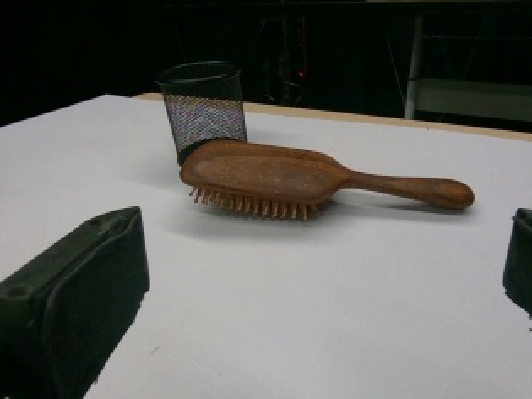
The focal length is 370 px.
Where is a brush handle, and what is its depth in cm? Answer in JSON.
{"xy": [448, 193], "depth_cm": 28.9}
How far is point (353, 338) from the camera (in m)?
0.203
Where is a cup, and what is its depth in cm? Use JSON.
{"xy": [201, 90], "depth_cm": 35.1}
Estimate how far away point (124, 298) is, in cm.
7.6
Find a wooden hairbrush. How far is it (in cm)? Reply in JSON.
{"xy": [271, 181], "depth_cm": 28.4}
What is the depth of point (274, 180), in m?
0.285
